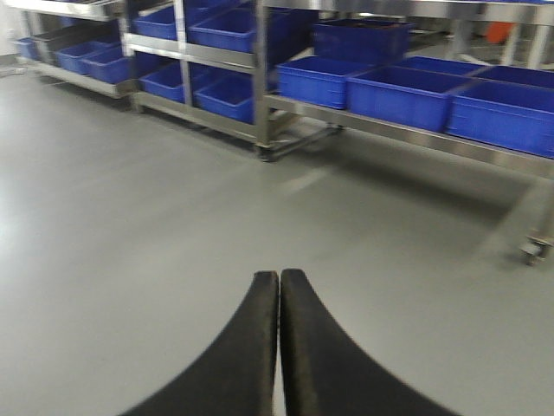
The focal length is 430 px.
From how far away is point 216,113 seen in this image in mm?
2724

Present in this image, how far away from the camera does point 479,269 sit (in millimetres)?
1383

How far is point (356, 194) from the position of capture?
2116 millimetres

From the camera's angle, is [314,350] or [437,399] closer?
[314,350]

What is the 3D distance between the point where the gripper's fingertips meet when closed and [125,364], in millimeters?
1262

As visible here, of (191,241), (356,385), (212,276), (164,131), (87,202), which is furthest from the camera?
(164,131)

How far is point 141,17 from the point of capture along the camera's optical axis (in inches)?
115.77

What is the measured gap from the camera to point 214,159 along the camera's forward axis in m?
2.512

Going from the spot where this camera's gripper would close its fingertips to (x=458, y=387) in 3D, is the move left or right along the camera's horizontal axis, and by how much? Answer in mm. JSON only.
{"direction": "right", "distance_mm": 486}

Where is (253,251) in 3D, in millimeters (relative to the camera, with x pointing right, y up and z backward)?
(-92, -227, -1699)

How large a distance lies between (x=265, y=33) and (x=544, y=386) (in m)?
1.854

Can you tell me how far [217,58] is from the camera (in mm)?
2515

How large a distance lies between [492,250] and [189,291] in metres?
1.050

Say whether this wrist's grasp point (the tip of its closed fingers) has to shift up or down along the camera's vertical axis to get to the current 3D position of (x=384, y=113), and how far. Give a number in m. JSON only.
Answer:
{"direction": "up", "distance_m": 0.392}

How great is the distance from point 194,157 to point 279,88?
64.8 centimetres

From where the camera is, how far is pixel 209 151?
2617 mm

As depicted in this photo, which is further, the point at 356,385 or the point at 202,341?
the point at 202,341

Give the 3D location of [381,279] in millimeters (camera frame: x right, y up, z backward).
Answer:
(378, -306, -1548)

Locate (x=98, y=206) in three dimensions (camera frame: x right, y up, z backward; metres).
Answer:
(-0.837, -0.056, -2.027)

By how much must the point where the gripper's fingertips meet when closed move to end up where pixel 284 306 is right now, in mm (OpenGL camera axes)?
(2, 5, 23)

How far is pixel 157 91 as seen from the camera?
10.133 ft

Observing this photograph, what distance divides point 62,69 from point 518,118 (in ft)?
11.693

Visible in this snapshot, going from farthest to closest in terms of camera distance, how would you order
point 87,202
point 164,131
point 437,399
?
point 164,131 > point 87,202 > point 437,399

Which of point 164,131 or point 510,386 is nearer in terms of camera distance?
point 510,386

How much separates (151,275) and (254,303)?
5.153 ft

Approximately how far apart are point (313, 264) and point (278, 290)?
5.079 ft

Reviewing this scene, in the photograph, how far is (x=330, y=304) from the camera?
4.716 feet
